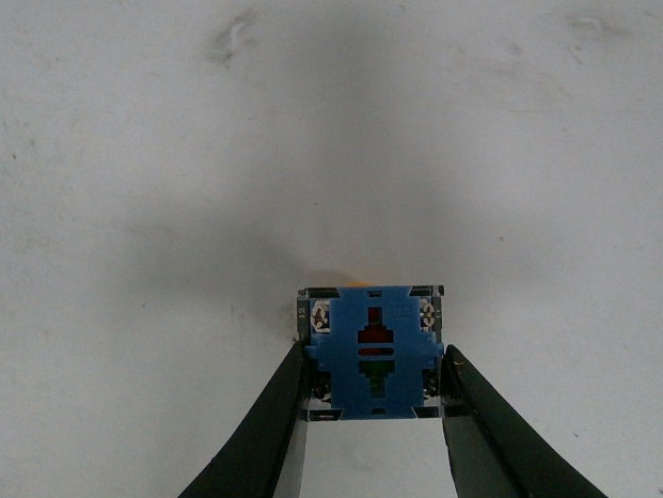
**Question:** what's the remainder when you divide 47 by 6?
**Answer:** it's 5

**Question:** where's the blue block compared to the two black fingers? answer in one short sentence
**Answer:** the blue block is between the tips of the two black fingers.

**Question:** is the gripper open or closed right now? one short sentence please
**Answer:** it's closed around an object.

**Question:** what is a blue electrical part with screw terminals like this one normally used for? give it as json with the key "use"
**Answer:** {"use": "connecting or switching electrical wiring"}

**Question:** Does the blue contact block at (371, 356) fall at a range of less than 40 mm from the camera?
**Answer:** no

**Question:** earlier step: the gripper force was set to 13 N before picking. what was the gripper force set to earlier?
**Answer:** 13 N

